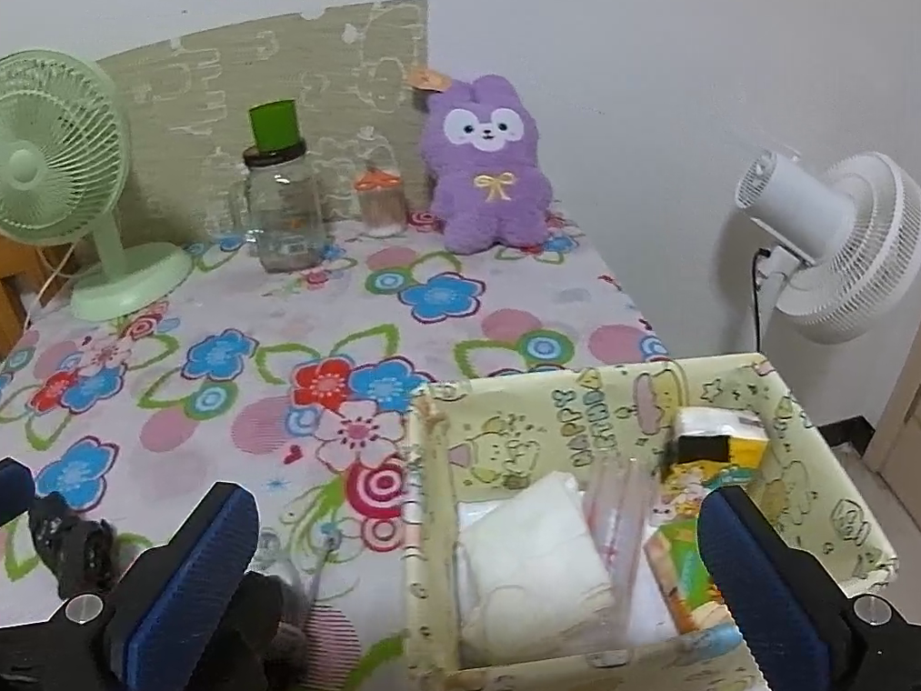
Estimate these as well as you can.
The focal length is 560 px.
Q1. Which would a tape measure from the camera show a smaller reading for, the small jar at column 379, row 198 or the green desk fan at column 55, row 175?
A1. The green desk fan

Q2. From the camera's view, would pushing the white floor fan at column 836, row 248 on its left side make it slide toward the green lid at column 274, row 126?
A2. No

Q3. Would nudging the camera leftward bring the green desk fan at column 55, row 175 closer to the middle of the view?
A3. Yes

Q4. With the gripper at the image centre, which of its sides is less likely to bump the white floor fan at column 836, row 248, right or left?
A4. Left

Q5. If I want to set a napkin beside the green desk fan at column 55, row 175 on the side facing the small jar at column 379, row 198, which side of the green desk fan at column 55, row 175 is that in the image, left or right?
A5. Right

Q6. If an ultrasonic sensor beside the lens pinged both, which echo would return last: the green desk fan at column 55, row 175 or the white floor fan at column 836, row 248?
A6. The white floor fan

